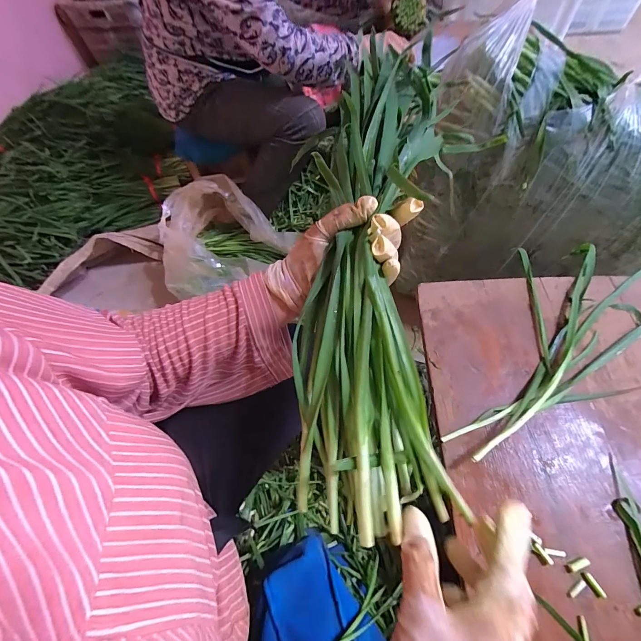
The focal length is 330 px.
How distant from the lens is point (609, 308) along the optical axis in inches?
20.24

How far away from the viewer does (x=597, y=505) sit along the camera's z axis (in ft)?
1.266

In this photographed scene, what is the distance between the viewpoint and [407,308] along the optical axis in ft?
3.144

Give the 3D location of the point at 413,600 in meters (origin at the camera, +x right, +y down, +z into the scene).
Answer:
(0.057, 0.172, 0.205)

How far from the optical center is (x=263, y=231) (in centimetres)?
105.3

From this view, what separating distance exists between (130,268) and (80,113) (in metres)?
0.537

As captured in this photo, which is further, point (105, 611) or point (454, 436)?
point (454, 436)

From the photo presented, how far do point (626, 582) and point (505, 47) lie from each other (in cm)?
74.4

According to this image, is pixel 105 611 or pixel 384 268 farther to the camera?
pixel 384 268

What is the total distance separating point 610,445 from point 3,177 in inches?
62.32

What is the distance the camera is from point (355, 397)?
25.8 centimetres

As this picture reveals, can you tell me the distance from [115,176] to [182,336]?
3.732 feet

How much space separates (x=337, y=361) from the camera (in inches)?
10.75

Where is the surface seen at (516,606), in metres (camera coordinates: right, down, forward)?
(0.119, 0.174, 0.203)

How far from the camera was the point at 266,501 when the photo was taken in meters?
0.623

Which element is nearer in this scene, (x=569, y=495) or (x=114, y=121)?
(x=569, y=495)

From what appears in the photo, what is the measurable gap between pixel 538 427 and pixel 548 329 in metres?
0.159

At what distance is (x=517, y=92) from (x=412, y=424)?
0.602m

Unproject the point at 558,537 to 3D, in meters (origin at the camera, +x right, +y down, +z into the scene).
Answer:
(0.266, 0.242, 0.372)

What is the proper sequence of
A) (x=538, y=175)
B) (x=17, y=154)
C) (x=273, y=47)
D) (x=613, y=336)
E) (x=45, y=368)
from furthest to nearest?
1. (x=17, y=154)
2. (x=273, y=47)
3. (x=538, y=175)
4. (x=613, y=336)
5. (x=45, y=368)

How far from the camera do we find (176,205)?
1030mm

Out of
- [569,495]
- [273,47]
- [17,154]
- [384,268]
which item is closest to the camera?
[384,268]

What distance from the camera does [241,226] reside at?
1133 mm
